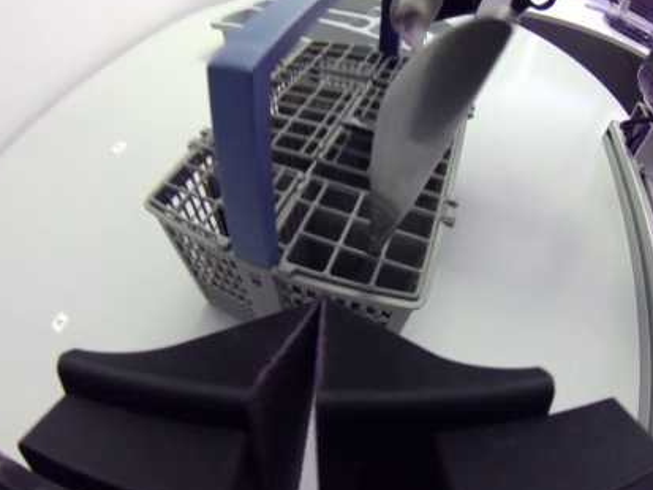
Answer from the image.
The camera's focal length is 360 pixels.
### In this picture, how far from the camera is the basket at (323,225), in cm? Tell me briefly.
Estimated at 17.2cm.

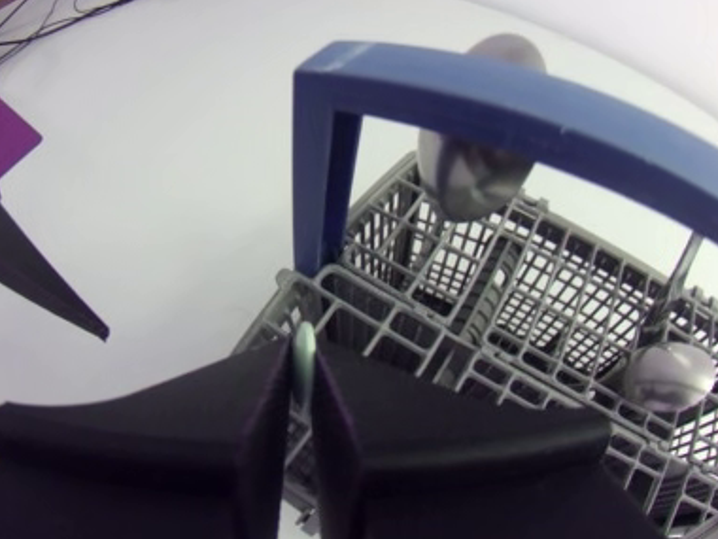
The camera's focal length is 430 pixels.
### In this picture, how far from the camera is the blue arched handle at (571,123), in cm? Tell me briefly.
Estimated at 5.8cm.

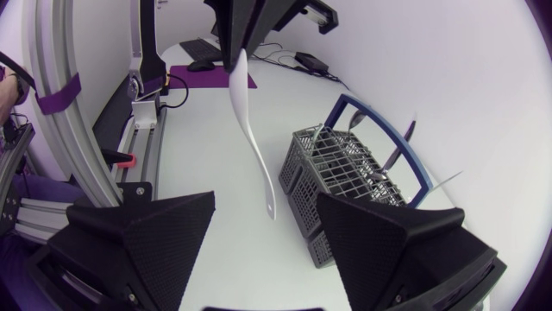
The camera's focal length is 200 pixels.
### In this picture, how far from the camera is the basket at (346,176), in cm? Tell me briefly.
Estimated at 28.2cm.

